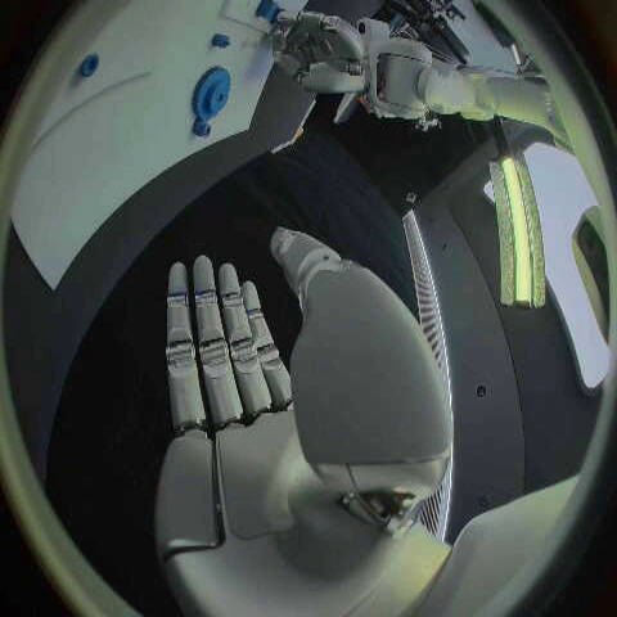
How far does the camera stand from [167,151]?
146 mm
